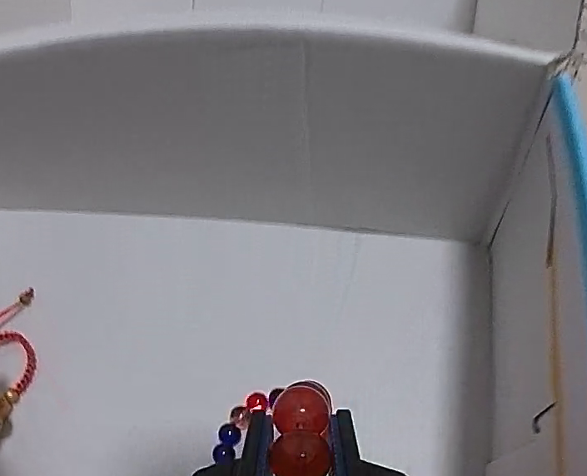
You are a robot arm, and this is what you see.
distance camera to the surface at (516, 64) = 7 inches
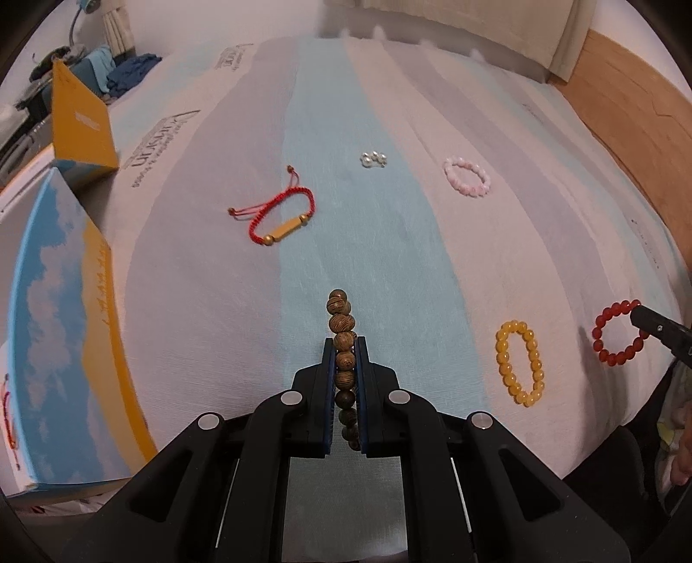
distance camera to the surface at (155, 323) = 7 inches
